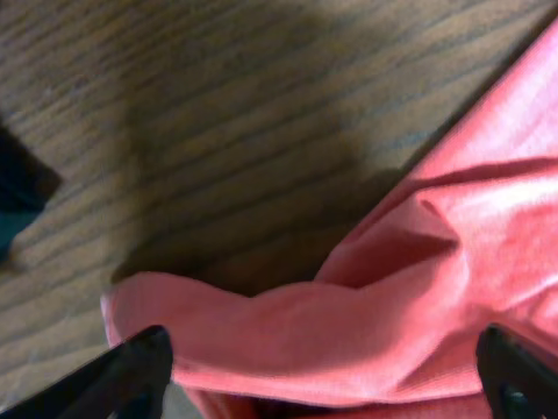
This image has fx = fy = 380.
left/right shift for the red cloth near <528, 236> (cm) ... 7.7 to the right
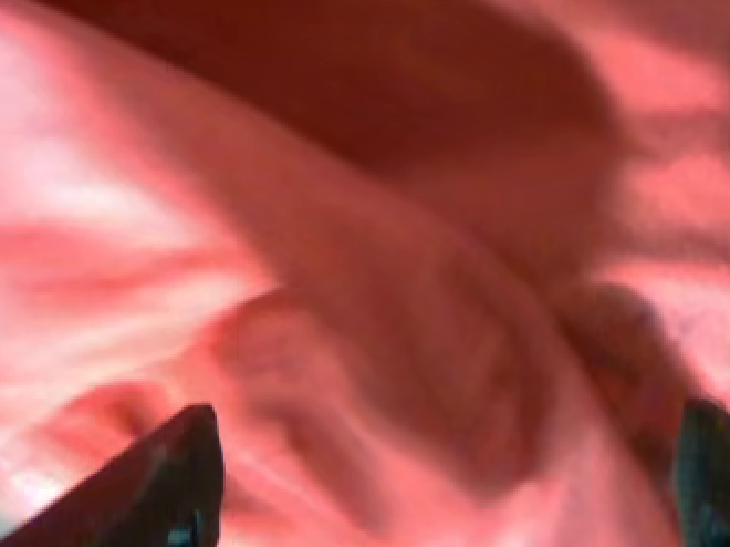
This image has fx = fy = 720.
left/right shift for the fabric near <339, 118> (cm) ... 2.2 to the left
